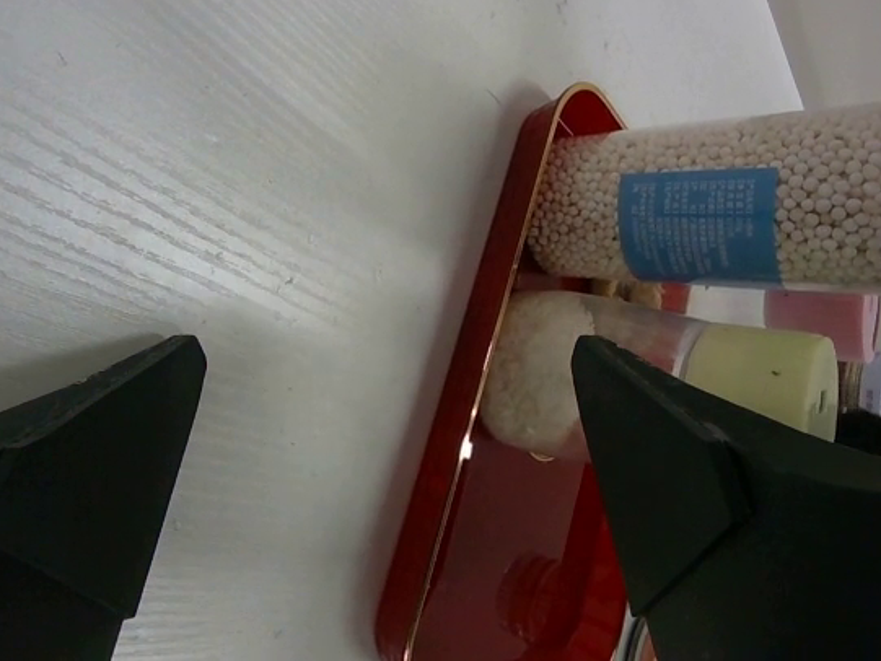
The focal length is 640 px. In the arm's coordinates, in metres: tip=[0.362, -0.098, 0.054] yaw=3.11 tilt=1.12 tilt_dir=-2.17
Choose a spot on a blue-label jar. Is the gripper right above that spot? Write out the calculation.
Blue-label jar: pixel (727, 196)
Spot straight below the gripper: (279, 337)
Gap right in the picture ≈ 0.108 m
Gap up in the picture ≈ 0.041 m
Picture right, in the arm's axes = (cos(yaw), sin(yaw)) = (cos(3.11), sin(3.11)) = (-1.000, 0.032)
Picture up, in the arm's axes = (-sin(yaw), cos(yaw)) = (-0.032, -1.000)
Move = gap right × picture right + gap up × picture up = 0.108 × (-1.000, 0.032) + 0.041 × (-0.032, -1.000) = (-0.109, -0.038) m
New position = tip + move = (0.362, -0.098) + (-0.109, -0.038) = (0.253, -0.136) m
Length of the move = √((-0.109)² + (-0.038)²) = 0.115 m
Lined up (within 0.02 m)? 0.115 ≥ 0.02, so no
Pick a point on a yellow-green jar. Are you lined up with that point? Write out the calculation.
Yellow-green jar: pixel (754, 373)
Spot straight below the gripper: (279, 337)
Gap right in the picture ≈ 0.090 m
Gap up in the picture ≈ -0.010 m
Picture right, in the arm's axes = (cos(yaw), sin(yaw)) = (cos(3.11), sin(3.11)) = (-1.000, 0.032)
Picture up, in the arm's axes = (-sin(yaw), cos(yaw)) = (-0.032, -1.000)
Move = gap right × picture right + gap up × picture up = 0.090 × (-1.000, 0.032) + (-0.010) × (-0.032, -1.000) = (-0.090, 0.013) m
New position = tip + move = (0.362, -0.098) + (-0.090, 0.013) = (0.272, -0.085) m
Length of the move = √((-0.090)² + 0.013²) = 0.091 m
Lined up (within 0.02 m)? 0.091 ≥ 0.02, so no
